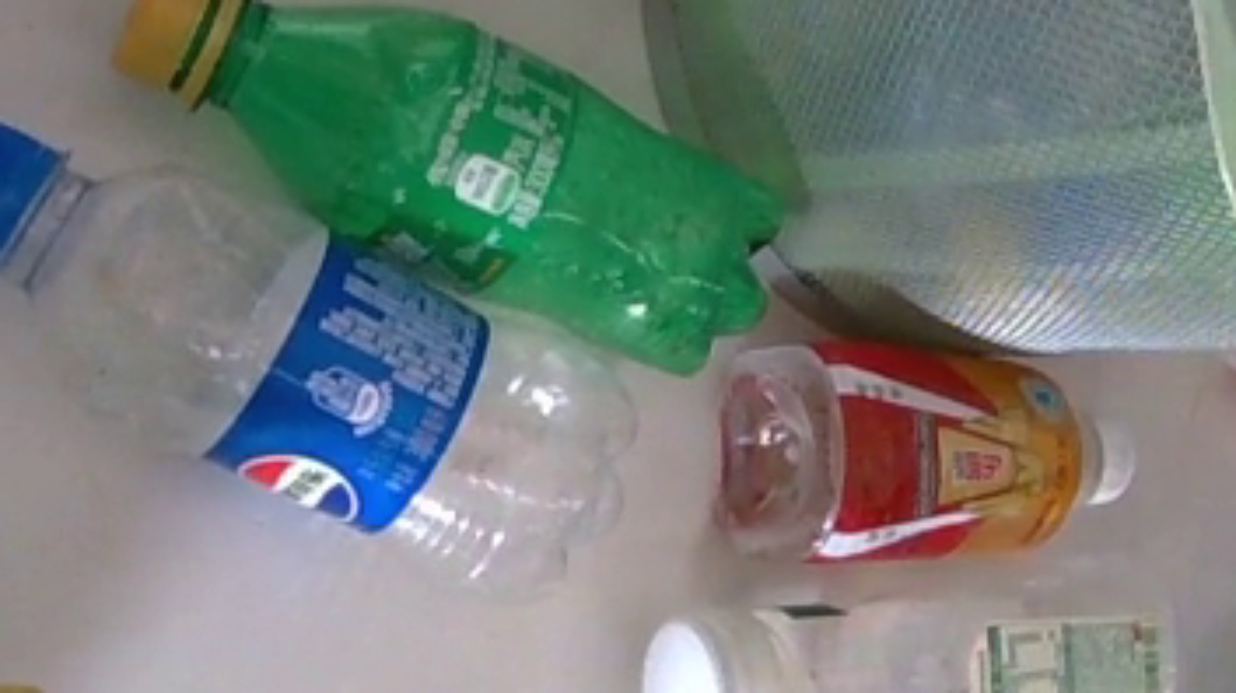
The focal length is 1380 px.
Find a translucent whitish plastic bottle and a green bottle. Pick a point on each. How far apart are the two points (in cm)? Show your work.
Translucent whitish plastic bottle: pixel (260, 348), depth ≈ 27.8 cm
Green bottle: pixel (446, 148), depth ≈ 30.2 cm
Offset in the image plane ≈ 5.3 cm
Depth offset = 30.2 - 27.8 = 2.4 cm
Distance = sqrt(offset in the image plane^2 + depth offset^2) = sqrt(5.3^2 + 2.4^2) = 5.8 cm
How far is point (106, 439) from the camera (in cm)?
30.7
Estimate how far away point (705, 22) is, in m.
0.38
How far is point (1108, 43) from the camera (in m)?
0.27
